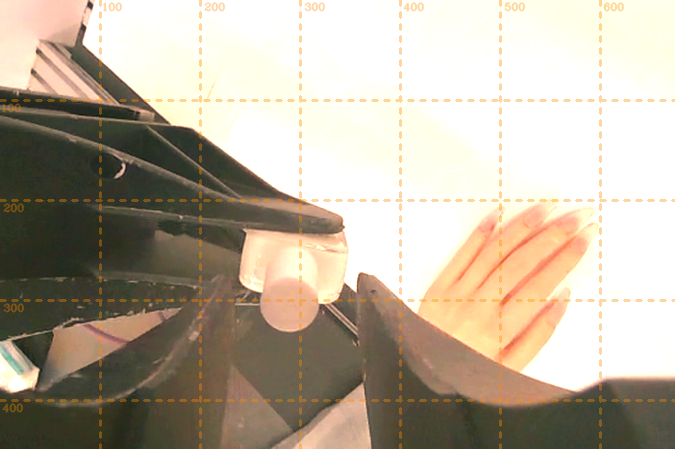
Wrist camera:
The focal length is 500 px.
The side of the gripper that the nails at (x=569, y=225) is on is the right.
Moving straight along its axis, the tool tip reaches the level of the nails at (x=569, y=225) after 13.5 cm.
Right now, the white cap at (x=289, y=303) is 1.3 cm from the gripper tips.
